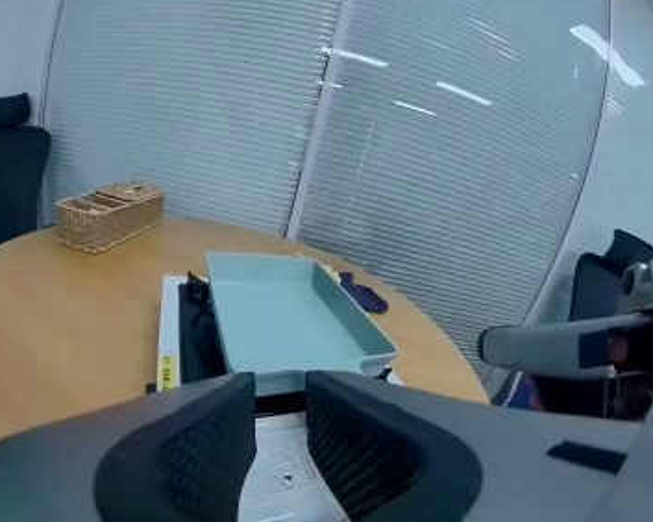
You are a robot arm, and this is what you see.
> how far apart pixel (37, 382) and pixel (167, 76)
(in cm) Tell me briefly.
About 85.6 centimeters.
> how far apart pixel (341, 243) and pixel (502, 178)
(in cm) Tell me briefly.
About 59.5 centimeters.
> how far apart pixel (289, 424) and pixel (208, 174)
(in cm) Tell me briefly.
About 77.6 centimeters.
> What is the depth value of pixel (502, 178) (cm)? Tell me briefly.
Roughly 87.6 centimeters.
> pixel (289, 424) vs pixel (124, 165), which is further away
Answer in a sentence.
Pixel (124, 165) lies farther out.
